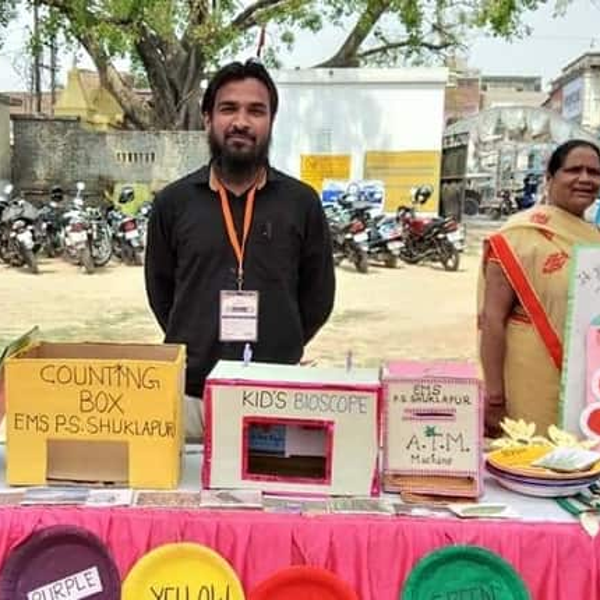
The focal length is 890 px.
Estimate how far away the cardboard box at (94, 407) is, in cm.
170.0
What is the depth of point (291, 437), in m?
1.666
